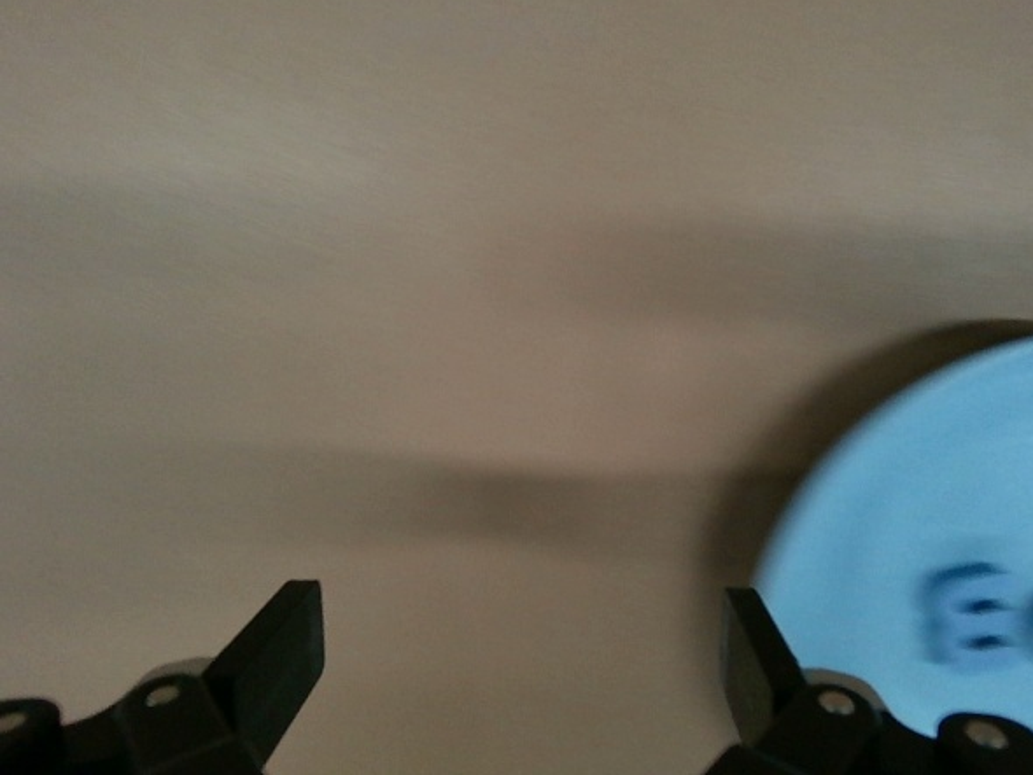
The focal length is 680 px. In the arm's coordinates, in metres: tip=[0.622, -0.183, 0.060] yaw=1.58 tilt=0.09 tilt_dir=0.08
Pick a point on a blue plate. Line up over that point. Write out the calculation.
Blue plate: at (942, 560)
Where the gripper would land: (533, 511)
Offset right in the picture ≈ 0.137 m
Offset up in the picture ≈ -0.018 m
Picture right, in the arm's axes = (cos(yaw), sin(yaw)) = (cos(1.58), sin(1.58)) = (-0.009, 1.000)
Picture up, in the arm's axes = (-sin(yaw), cos(yaw)) = (-1.000, -0.009)
Move = offset right × picture right + offset up × picture up = 0.137 × (-0.009, 1.000) + (-0.018) × (-1.000, -0.009) = (0.017, 0.137) m
Target = tip + move = (0.622, -0.183) + (0.017, 0.137) = (0.639, -0.046) m
Distance to move = √(0.017² + 0.137²) = 0.138 m
Lined up before moving (within 0.02 m)? 0.138 ≥ 0.02, so no
